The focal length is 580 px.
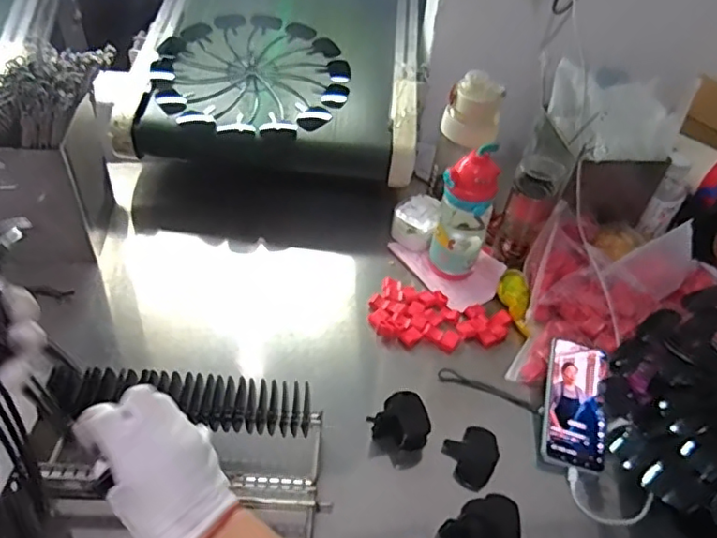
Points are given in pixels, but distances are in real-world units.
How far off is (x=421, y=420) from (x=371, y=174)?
428mm

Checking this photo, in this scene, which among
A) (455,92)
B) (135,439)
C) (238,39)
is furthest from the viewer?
(238,39)

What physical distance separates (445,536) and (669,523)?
0.830 ft

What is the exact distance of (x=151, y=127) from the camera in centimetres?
93.9

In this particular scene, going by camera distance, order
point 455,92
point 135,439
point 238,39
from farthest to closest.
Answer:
1. point 238,39
2. point 455,92
3. point 135,439

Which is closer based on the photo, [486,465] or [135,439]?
[135,439]

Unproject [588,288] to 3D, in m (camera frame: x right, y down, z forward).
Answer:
(0.322, 0.027, 0.819)

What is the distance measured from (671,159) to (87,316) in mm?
865

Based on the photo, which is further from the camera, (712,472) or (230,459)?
(230,459)

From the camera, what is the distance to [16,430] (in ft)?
1.134

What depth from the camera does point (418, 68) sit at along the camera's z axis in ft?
3.503

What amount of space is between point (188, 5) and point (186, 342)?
26.63 inches

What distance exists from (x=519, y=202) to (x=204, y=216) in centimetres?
51.7

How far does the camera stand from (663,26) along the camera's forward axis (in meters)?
1.020

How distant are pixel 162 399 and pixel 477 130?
2.085 ft

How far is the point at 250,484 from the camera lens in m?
0.584

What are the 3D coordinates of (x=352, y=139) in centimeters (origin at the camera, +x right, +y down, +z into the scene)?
(-0.9, -21.2, 94.9)

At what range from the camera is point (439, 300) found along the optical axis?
2.809 ft

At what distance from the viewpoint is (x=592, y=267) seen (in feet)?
2.676

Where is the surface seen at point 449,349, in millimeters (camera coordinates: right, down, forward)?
(126, 111, 808)

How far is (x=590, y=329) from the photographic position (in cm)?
78.4

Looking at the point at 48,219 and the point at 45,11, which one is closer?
the point at 48,219

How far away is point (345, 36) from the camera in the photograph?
3.746 ft
